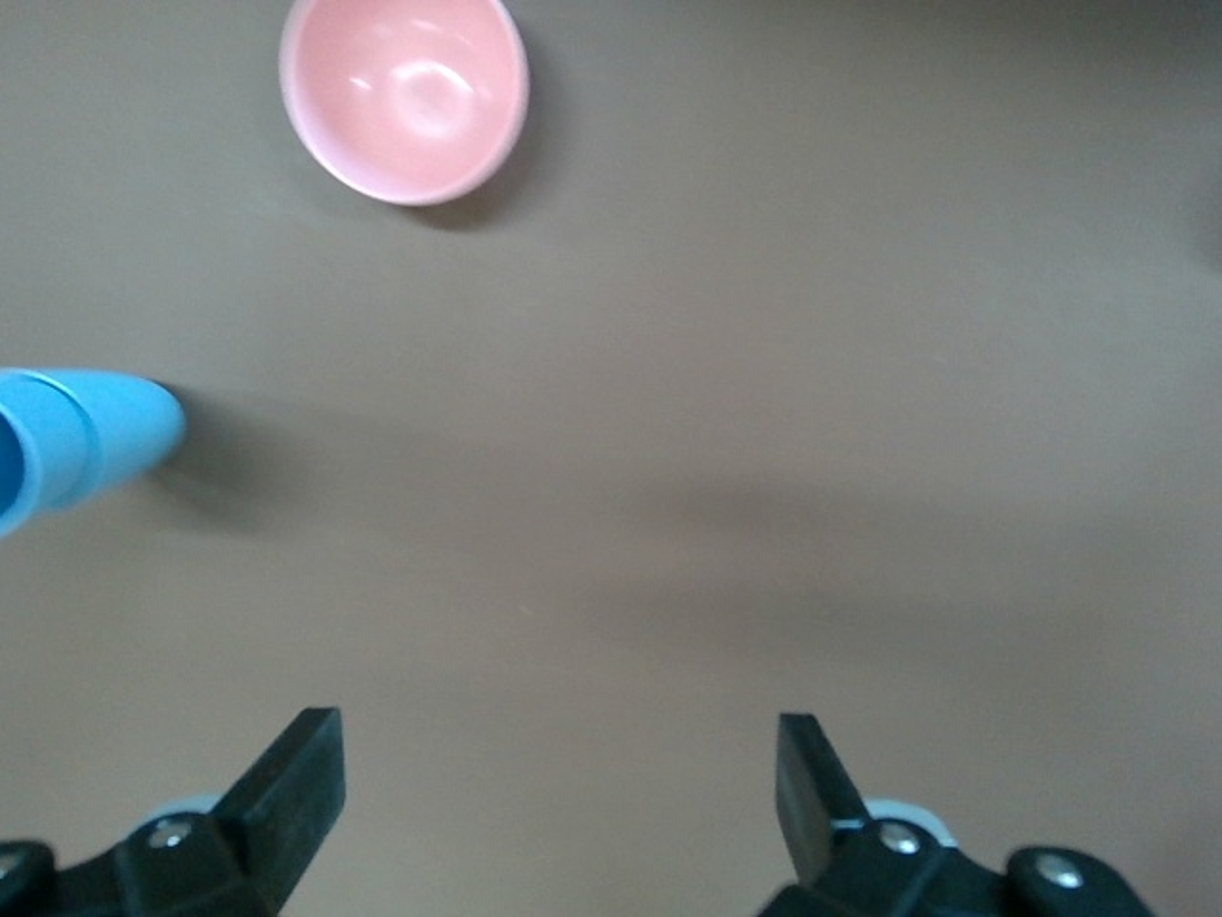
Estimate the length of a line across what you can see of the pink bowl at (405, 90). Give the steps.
Physical size ≈ 13.5 cm
Opposite edges: (285, 103), (526, 103)
Apparent size = 526 − 285 = 241 px
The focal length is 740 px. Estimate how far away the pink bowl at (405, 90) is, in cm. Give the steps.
Depth = focal length × physical size / apparent size = 740 × 13.5 / 241 = 41.5 cm
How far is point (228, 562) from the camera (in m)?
0.522
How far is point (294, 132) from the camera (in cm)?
46.9
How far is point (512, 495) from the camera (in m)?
0.515
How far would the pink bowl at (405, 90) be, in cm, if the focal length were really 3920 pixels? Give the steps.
Depth = focal length × physical size / apparent size = 3920 × 13.5 / 241 = 219.6 cm
